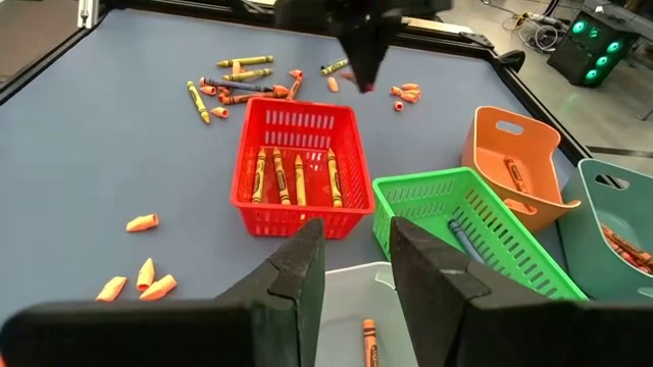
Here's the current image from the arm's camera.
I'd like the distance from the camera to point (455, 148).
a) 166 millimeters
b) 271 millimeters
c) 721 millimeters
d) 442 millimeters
d
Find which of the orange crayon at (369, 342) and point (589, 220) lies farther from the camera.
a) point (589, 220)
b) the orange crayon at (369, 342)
a
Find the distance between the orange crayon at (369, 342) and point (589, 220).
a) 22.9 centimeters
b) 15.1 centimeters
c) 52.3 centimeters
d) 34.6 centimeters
a
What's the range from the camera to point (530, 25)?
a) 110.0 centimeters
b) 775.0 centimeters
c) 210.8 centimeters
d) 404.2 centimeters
d
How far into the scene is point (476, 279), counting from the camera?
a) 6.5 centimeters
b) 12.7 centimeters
a
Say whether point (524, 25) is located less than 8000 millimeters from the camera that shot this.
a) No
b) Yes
b
